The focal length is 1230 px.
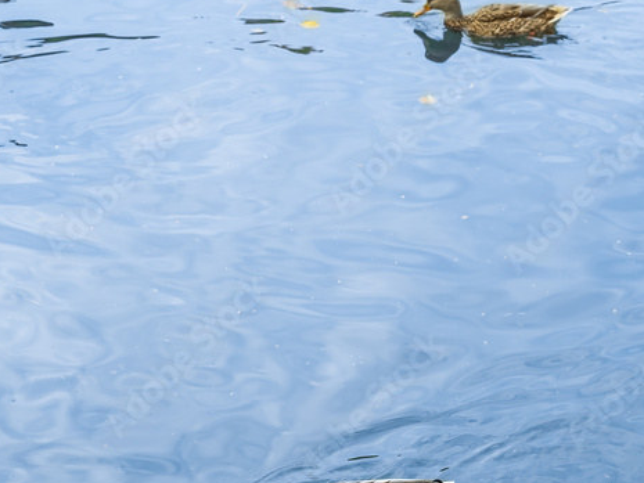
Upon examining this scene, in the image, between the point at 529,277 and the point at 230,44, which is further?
the point at 230,44

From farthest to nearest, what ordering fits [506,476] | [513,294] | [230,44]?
[230,44], [513,294], [506,476]

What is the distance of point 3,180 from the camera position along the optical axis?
725cm

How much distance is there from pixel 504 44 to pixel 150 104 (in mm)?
2587

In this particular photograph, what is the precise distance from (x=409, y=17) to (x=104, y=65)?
228 centimetres

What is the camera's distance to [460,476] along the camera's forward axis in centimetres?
529

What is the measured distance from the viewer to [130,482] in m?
5.27

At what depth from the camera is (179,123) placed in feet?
25.6

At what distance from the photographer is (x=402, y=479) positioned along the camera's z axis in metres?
5.06

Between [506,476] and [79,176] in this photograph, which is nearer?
[506,476]

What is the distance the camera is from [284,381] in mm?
5828

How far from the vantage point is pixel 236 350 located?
6023 mm

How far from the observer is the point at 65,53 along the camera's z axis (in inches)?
332

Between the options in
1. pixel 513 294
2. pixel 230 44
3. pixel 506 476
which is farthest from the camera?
pixel 230 44

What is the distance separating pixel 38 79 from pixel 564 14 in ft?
12.1

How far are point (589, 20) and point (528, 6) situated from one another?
0.66 m

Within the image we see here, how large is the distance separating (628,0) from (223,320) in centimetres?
461

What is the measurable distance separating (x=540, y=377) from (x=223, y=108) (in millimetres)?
3084

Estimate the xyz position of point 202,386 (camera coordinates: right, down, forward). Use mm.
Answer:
(-559, 679, 5797)

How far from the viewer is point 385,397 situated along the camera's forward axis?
5723mm

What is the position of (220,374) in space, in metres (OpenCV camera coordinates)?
(-0.48, 0.63, 5.87)

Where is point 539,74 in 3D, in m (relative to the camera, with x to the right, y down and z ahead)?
(1.48, -1.14, 8.43)

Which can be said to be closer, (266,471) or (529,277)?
(266,471)
